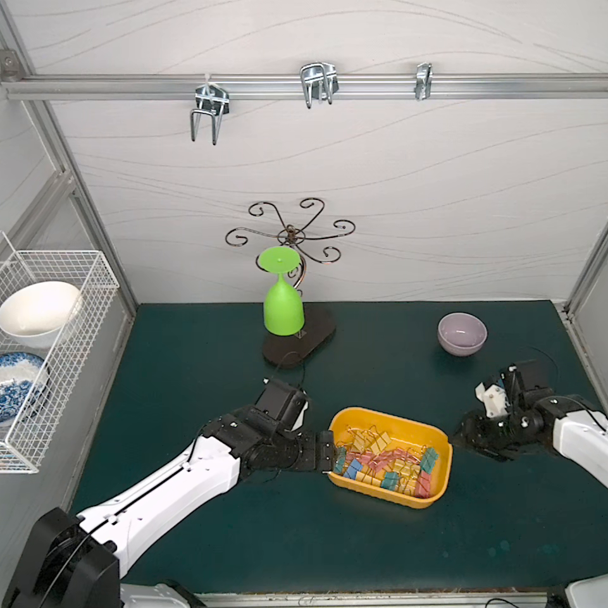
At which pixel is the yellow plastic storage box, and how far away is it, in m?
(404, 462), 0.906 m
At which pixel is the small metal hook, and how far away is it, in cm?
(422, 89), 80.0 cm
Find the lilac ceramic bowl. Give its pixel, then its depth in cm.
(460, 333), 114.5 cm
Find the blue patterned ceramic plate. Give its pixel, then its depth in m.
(7, 386), 0.666 m
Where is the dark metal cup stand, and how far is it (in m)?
(320, 326), 1.183 m
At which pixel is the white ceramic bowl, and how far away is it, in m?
(35, 320), 0.726 m
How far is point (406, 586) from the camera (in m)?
0.801
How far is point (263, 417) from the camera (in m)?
0.651
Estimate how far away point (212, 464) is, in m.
0.545
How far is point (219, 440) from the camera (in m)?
0.578
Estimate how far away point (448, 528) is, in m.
0.872
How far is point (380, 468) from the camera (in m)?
0.934
